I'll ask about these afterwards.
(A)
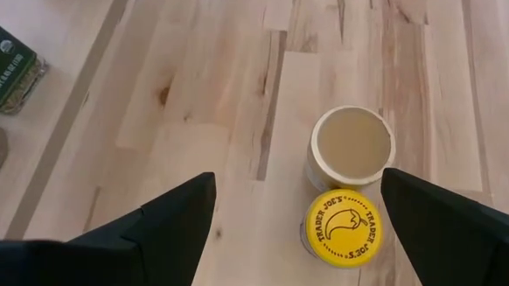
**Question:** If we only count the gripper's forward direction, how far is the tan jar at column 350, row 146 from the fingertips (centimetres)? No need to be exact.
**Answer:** 9

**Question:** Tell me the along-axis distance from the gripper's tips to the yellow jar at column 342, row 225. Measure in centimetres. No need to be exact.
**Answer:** 5

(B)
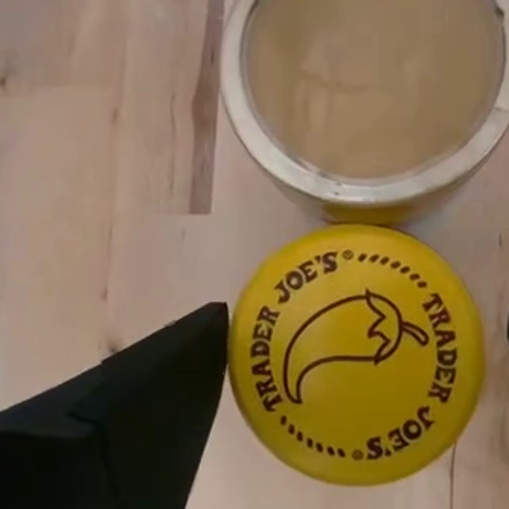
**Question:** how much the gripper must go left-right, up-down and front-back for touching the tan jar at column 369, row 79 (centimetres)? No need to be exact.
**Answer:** 0 to the left, 5 up and 0 forward

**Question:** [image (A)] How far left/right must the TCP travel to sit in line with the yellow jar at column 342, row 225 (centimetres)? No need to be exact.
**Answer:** 3 to the right

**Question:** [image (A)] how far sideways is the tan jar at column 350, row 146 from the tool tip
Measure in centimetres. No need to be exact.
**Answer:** 4 to the right

